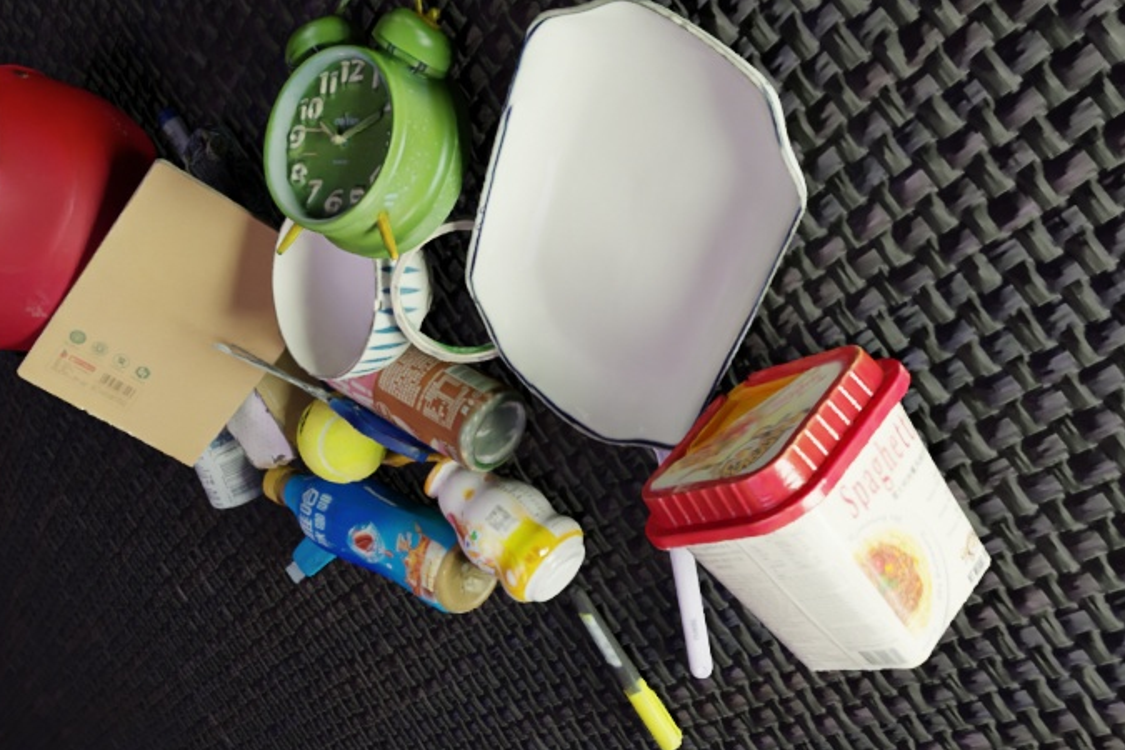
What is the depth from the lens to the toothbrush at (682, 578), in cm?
88.4
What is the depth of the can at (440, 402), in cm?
97.7
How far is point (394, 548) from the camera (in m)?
1.08
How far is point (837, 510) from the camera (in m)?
0.66
